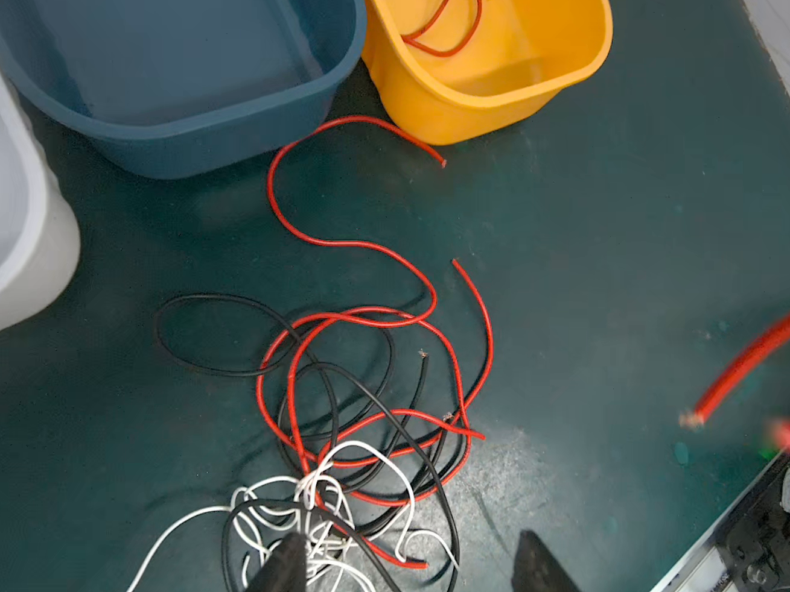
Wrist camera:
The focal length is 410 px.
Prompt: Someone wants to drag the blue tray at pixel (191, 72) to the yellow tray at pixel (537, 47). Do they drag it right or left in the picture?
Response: Right

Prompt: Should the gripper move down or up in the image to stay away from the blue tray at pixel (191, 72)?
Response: Down

